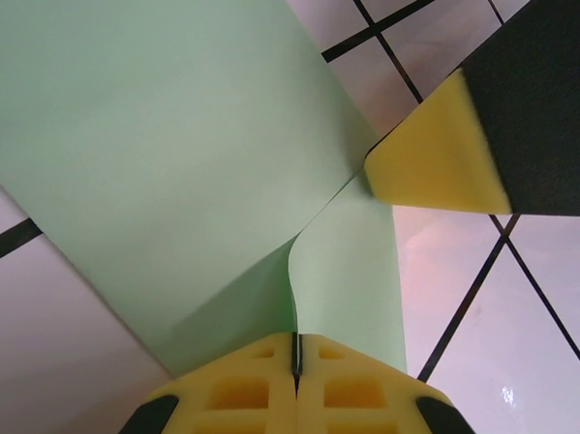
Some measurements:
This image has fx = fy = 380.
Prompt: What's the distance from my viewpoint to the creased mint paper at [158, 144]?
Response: 93 millimeters

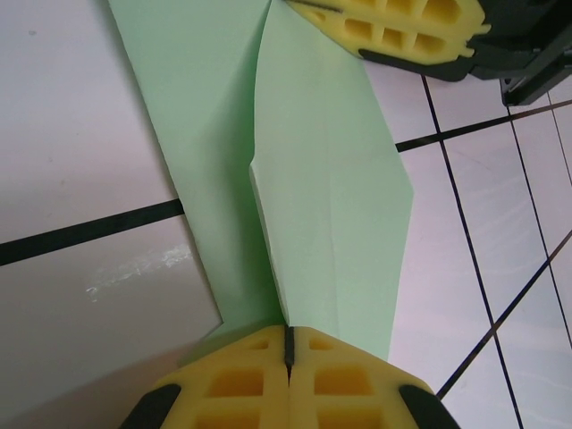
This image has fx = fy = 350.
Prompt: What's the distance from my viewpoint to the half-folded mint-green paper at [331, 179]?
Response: 118 millimeters

